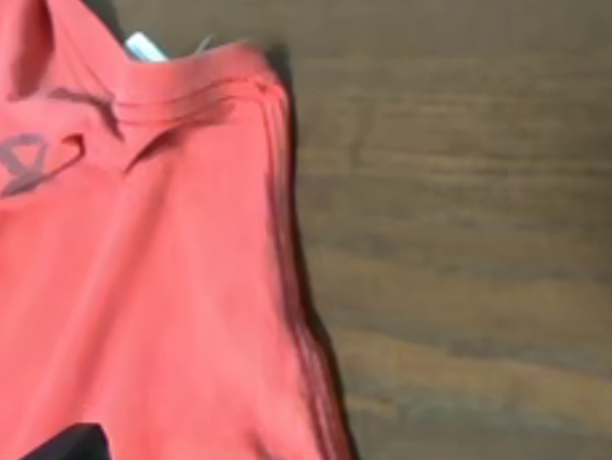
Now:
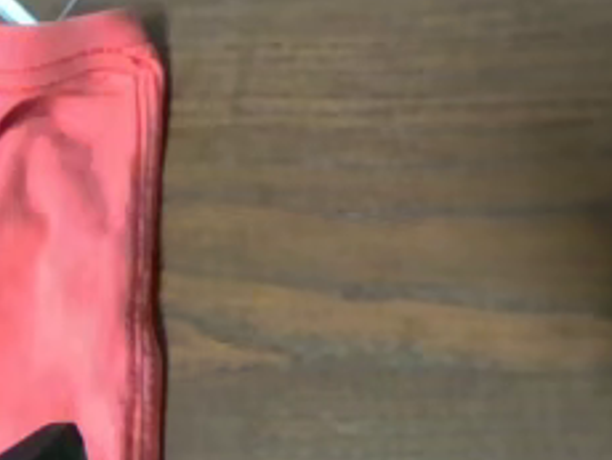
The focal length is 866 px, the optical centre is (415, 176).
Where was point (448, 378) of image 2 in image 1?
[553, 442]
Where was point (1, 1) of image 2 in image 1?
[136, 40]
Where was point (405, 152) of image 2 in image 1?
[519, 213]
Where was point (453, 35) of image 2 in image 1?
[571, 100]
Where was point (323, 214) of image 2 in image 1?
[435, 268]
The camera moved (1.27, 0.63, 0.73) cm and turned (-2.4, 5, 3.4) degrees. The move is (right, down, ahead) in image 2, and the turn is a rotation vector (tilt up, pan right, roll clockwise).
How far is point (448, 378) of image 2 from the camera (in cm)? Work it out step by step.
Same point in image 1: (553, 442)
Lens distortion: small
With the camera's turn undone = (553, 442) rotated by (2.4, -5, -3.4) degrees = (489, 394)
Shift in x = 489 - 448 = 41 px
Pixels from centre = 489 - 415 = 74 px
Depth = (focal length * move right - pixels from centre * move ahead) / shift = (866 * 1.27 - 74 * 0.73) / 41 = (1099.82 - 54.02) / 41 = 1045.8 / 41 = 25.5 cm
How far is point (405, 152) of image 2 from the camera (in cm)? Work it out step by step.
Same point in image 1: (519, 213)
Lens distortion: small
With the camera's turn undone = (519, 213) rotated by (2.4, -5, -3.4) degrees = (444, 173)
Shift in x = 444 - 405 = 39 px
Pixels from centre = 444 - 415 = 29 px
Depth = (focal length * move right - pixels from centre * move ahead) / shift = (866 * 1.27 - 29 * 0.73) / 39 = (1099.82 - 21.17) / 39 = 1078.65 / 39 = 27.7 cm
